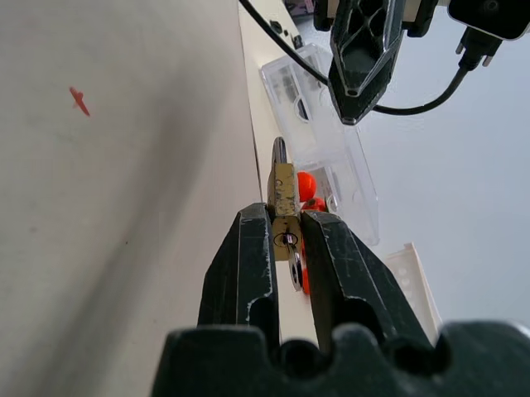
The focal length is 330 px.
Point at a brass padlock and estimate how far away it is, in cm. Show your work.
Location: (282, 194)
Edges: (268, 199), (298, 197)
Apparent span = sqrt((298 - 268)^2 + (199 - 197)^2) = 30 px
Physical span: about 1.0 cm
Distance from the camera = focal length * physical span / apparent span = 330 * 1.0 / 30 = 11.0 cm
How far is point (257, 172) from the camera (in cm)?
37.3
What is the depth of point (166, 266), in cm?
19.2
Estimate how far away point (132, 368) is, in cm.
15.2
